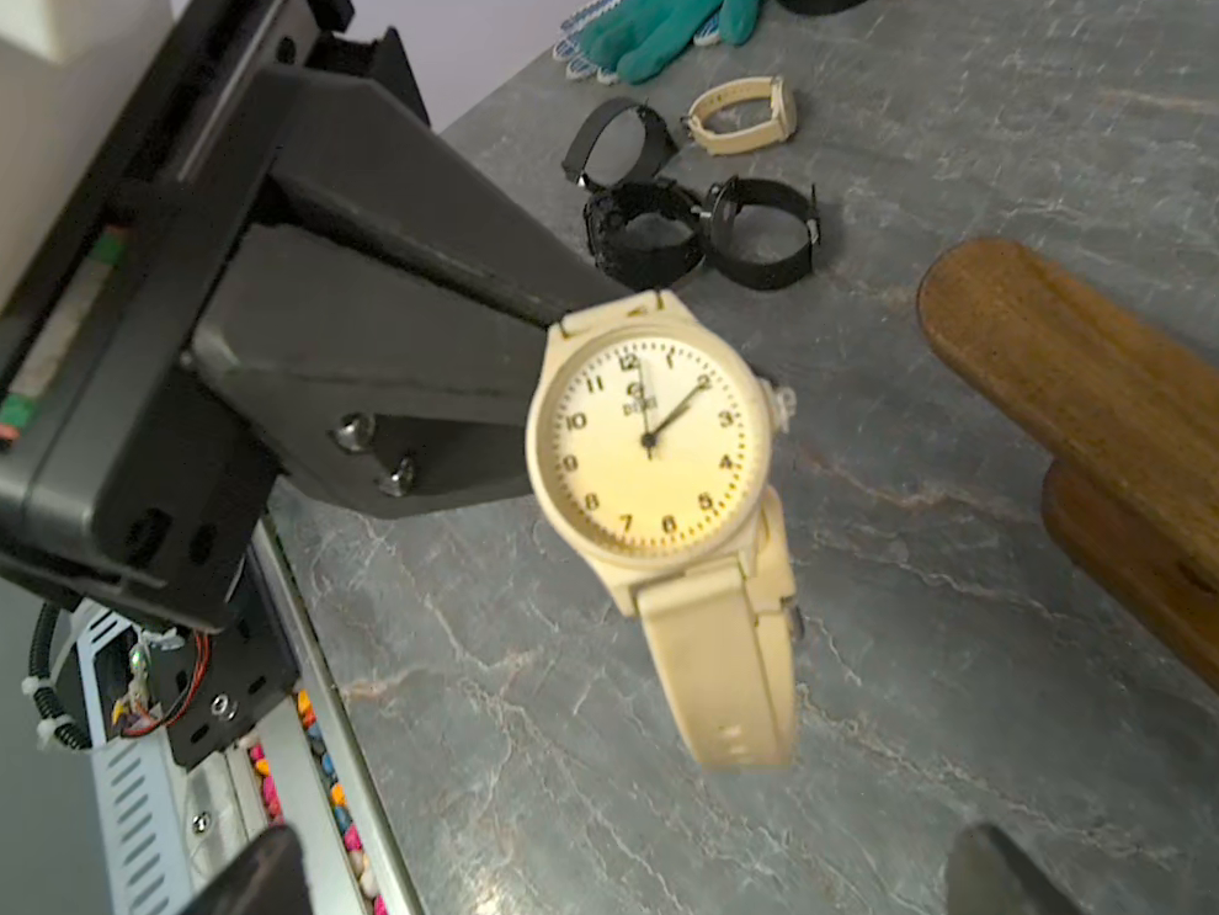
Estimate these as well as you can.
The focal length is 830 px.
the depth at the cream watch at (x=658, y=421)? about 4.0 inches
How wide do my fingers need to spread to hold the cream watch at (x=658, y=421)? about 1.1 inches
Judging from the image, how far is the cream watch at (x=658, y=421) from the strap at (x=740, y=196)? about 16.0 inches
